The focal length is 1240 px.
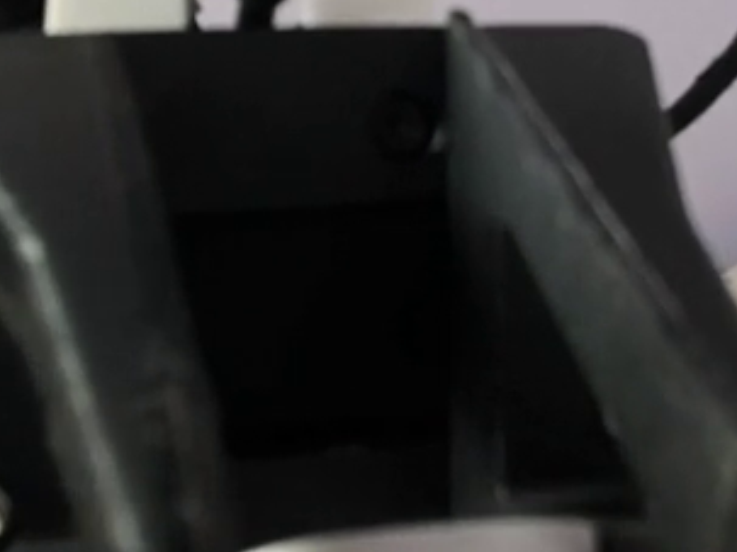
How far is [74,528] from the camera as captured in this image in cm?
11.7

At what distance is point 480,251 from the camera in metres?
0.130

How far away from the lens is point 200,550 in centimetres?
6.2

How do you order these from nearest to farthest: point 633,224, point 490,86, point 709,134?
point 633,224, point 490,86, point 709,134

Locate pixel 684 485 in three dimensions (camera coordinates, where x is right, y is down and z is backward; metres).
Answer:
(0.021, 0.014, -0.082)

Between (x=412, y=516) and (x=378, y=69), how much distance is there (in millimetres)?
52

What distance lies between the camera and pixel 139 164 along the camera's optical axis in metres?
0.096

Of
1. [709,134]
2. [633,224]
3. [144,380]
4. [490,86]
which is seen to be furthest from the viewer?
[709,134]

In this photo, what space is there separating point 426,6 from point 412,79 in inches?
1.01

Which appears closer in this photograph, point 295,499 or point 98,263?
point 98,263

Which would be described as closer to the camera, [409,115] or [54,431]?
[54,431]

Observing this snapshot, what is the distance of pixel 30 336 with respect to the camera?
8.4 cm

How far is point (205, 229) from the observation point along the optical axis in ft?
0.441

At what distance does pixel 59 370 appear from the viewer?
7.7cm

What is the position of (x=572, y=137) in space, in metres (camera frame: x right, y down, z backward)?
(0.018, -0.012, -0.108)

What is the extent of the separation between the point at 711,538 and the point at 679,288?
0.019 metres

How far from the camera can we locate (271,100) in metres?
0.132

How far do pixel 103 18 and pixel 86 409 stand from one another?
9.1cm

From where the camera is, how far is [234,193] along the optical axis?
0.433 ft

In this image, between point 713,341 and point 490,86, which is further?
point 490,86

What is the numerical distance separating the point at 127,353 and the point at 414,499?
74 mm

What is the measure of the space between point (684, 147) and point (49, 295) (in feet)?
2.742

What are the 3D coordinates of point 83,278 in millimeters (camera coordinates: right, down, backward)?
(-19, 0, -82)
